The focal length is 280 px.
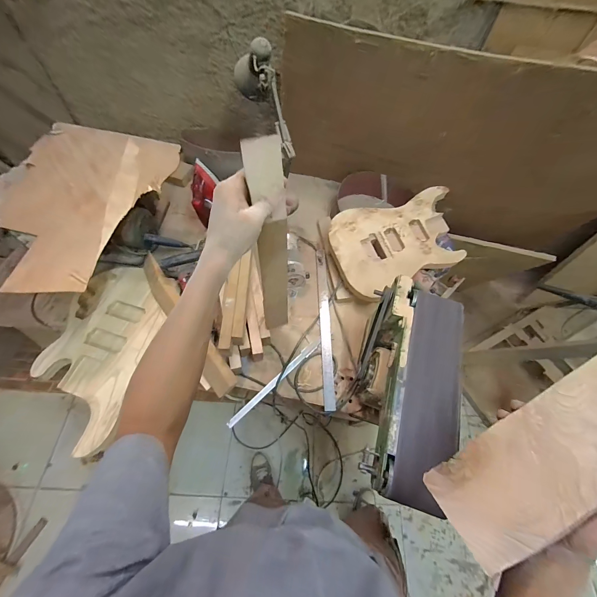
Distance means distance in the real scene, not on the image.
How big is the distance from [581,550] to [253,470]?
1161 mm

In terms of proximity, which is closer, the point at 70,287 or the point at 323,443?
the point at 70,287

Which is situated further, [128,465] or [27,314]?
[27,314]

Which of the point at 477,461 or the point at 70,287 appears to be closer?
the point at 477,461

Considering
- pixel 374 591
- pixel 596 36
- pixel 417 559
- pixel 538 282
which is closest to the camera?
pixel 374 591

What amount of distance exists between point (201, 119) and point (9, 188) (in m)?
0.725

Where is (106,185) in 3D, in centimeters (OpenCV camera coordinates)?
(-48.7, -28.4, 70.8)

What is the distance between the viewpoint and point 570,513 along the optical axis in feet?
0.867

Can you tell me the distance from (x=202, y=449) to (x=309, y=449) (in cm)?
49.9

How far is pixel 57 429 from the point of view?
47.96 inches

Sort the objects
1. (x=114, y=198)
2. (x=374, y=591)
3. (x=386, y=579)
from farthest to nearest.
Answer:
(x=114, y=198) → (x=386, y=579) → (x=374, y=591)

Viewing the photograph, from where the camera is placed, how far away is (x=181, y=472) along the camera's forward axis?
122.1 centimetres

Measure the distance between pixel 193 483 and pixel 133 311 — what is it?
0.891 meters

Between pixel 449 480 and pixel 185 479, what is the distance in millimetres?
1273

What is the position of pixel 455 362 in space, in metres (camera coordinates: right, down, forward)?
(0.304, 0.126, 0.529)

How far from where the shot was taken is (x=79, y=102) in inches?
42.69

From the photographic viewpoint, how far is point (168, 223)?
101.5 cm

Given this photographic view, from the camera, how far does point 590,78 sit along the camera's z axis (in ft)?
2.323

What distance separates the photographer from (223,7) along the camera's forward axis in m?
0.844

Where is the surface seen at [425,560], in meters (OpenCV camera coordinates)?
(0.526, 1.087, 1.100)

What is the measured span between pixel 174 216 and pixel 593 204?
5.352 feet

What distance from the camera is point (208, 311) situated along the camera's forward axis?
1.184ft

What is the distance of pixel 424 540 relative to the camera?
1.114 meters
